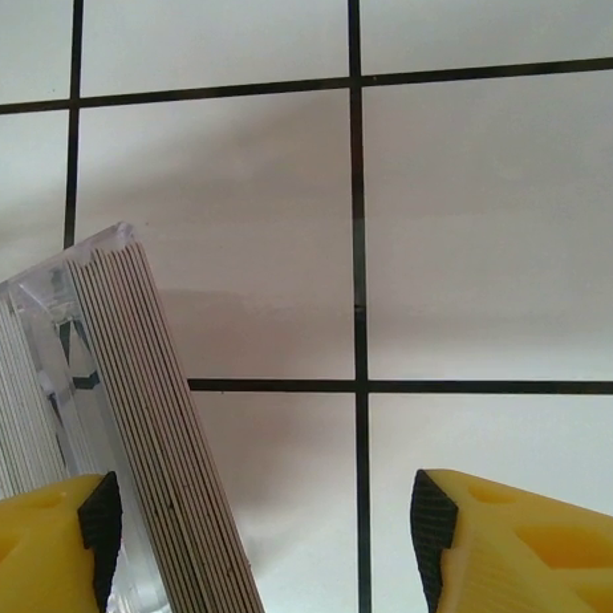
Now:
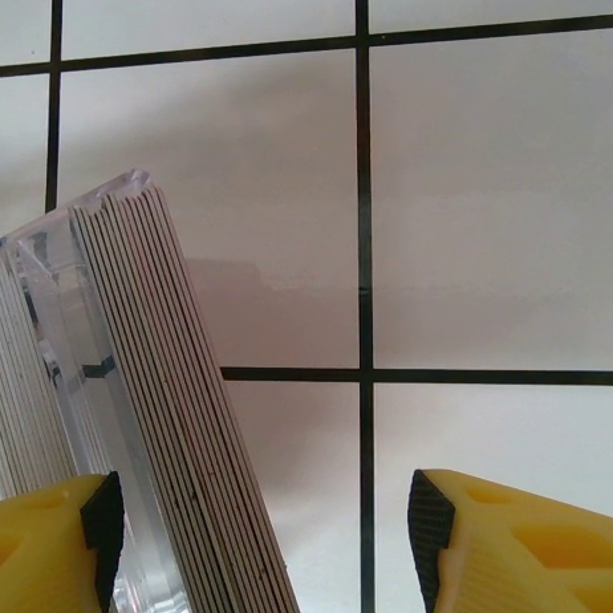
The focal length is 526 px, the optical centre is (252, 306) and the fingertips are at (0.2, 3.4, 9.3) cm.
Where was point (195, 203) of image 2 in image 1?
[200, 231]
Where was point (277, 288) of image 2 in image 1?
[278, 306]
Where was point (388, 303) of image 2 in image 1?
[380, 318]
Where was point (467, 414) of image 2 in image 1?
[464, 422]
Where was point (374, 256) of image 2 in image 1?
[368, 276]
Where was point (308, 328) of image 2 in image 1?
[306, 342]
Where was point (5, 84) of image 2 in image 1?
[25, 120]
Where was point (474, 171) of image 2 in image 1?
[460, 197]
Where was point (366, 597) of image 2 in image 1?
[363, 597]
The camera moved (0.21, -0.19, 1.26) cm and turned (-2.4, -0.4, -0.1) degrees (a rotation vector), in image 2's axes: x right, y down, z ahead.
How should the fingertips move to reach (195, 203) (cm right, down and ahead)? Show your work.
In image 1: (200, 231)
Lens distortion: small
With the camera's turn undone = (200, 231) rotated by (2.4, 0.4, 0.1) degrees = (204, 208)
Shift in x = 204 - 195 = 9 px, too small to triangulate
Depth: about 16.2 cm
Right of the camera = (x - centre x) * depth / focal length = (195 - 252) * 16.2 / 526 = -1.8 cm
Down from the camera = (y - centre y) * depth / focal length = (203 - 306) * 16.2 / 526 = -3.2 cm
Offset = (right, down, depth) - fingertips = (-1.8, -3.2, 16.2) - (0.2, 3.4, 9.3) = (-2.0, -6.6, 6.9) cm
Is that point where the fingertips would close? no
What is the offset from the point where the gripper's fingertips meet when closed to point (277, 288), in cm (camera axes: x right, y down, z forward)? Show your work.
In image 1: (278, 306)
Lens distortion: small
With the camera's turn undone = (278, 306) rotated by (2.4, 0.4, 0.1) degrees = (282, 284)
Shift in x = 282 - 277 = 5 px, too small to triangulate
Depth: about 15.7 cm
Right of the camera = (x - centre x) * depth / focal length = (277 - 252) * 15.7 / 526 = 0.7 cm
Down from the camera = (y - centre y) * depth / focal length = (288 - 306) * 15.7 / 526 = -0.5 cm
Offset = (right, down, depth) - fingertips = (0.7, -0.5, 15.7) - (0.2, 3.4, 9.3) = (0.5, -3.9, 6.4) cm
Is that point where the fingertips would close? no
